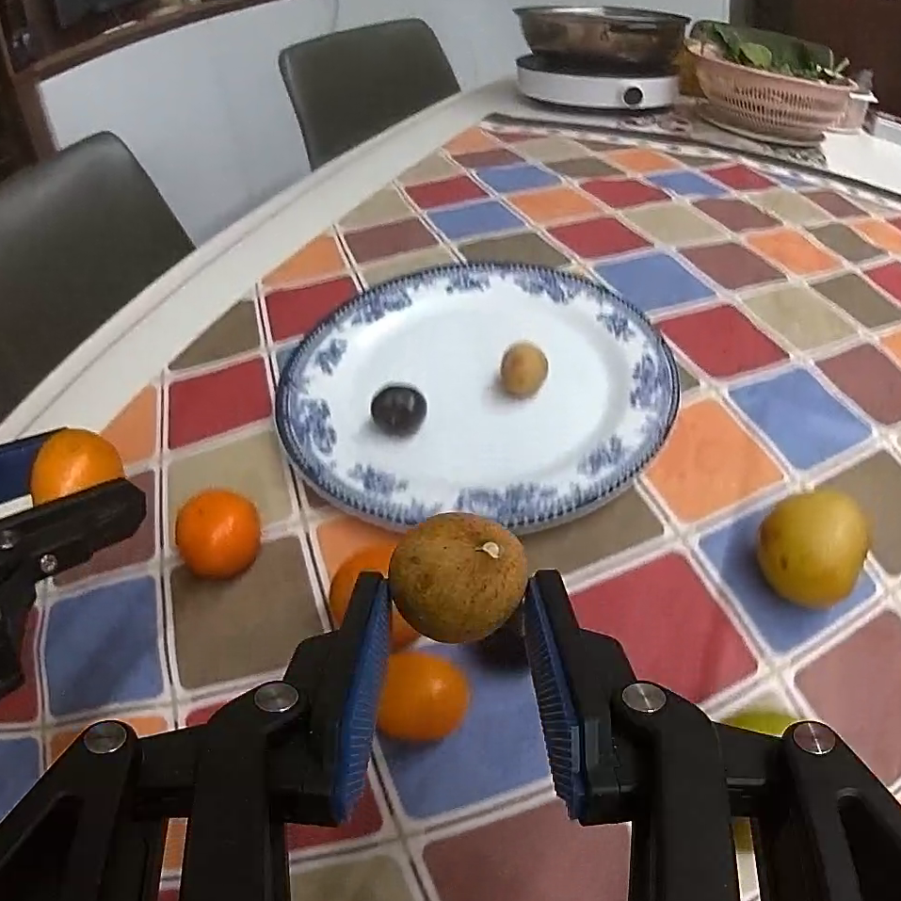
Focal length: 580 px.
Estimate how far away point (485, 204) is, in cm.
49.8
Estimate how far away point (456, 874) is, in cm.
15.4
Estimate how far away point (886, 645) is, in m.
0.187
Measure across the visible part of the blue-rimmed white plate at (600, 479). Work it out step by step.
Actual size ≈ 21.7 cm
Edges: (275, 390), (680, 404)
Size in the image = √((680 - 275)² + (404 - 390)²) = 405 px
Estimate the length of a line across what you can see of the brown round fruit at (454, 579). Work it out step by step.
Actual size ≈ 2.7 cm
Edges: (435, 641), (476, 515)
Size in the image = √((476 - 435)² + (641 - 515)²) = 133 px
